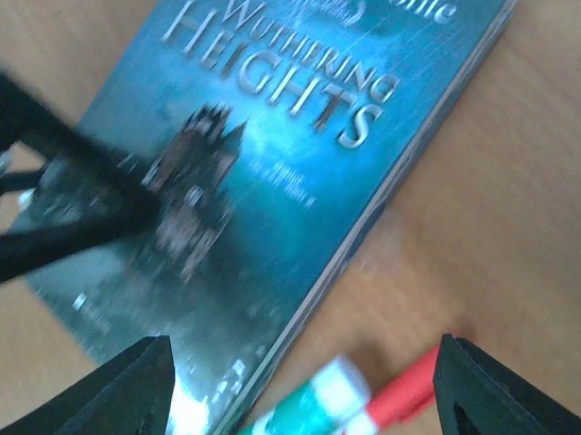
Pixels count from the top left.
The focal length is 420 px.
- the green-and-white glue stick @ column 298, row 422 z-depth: 14.7 cm
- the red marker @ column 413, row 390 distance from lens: 14.4 cm
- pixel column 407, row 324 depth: 16.0 cm
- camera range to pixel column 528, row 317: 14.6 cm
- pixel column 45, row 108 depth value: 12.1 cm
